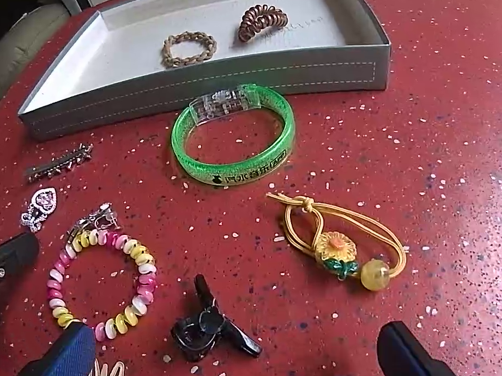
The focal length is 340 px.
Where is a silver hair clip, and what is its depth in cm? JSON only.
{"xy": [67, 161], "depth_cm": 22.5}
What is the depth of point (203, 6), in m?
0.325
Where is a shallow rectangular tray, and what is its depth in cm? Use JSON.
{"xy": [109, 75], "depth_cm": 28.1}
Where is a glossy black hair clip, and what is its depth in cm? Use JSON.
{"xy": [197, 333], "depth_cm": 13.1}
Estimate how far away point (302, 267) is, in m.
0.152
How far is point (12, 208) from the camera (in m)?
0.225
